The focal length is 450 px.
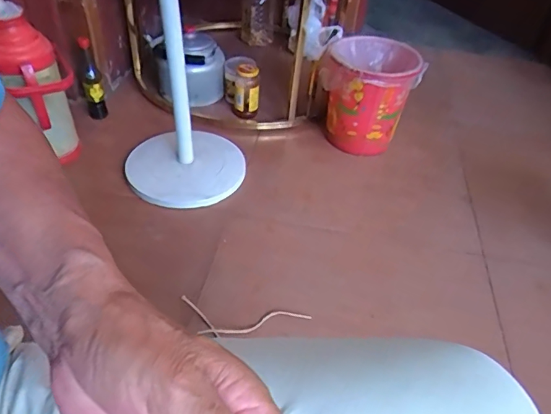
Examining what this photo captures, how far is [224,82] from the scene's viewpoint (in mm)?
1394

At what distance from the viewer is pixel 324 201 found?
1.160 metres

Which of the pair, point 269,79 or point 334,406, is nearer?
point 334,406

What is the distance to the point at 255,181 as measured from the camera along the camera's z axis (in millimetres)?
1167

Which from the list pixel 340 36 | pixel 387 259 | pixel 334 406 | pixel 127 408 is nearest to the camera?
pixel 127 408

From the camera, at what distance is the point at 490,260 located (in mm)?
1030

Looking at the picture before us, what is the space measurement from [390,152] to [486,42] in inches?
40.61

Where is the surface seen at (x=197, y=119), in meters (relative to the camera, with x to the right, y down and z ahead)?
(-0.230, -0.260, 1.345)

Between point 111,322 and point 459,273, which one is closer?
point 111,322

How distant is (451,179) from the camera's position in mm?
1248

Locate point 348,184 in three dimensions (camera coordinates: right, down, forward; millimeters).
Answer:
(196, -59, 1224)

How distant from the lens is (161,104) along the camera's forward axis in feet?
4.499

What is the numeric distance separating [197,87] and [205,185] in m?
0.427

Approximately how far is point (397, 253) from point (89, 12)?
1.009 m

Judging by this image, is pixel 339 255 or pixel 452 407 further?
pixel 339 255

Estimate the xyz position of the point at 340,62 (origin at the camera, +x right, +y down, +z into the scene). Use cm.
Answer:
(16.2, -36.3, 113.9)

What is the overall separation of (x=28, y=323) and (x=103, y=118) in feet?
3.771

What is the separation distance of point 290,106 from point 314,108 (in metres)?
0.075

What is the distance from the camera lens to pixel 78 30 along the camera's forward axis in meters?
1.226

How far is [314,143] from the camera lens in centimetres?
130.8

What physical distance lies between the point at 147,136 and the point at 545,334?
1.084 metres

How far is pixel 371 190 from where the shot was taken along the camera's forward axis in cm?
121.3

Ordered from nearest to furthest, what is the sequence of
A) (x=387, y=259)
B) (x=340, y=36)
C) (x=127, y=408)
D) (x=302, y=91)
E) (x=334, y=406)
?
1. (x=127, y=408)
2. (x=334, y=406)
3. (x=387, y=259)
4. (x=340, y=36)
5. (x=302, y=91)
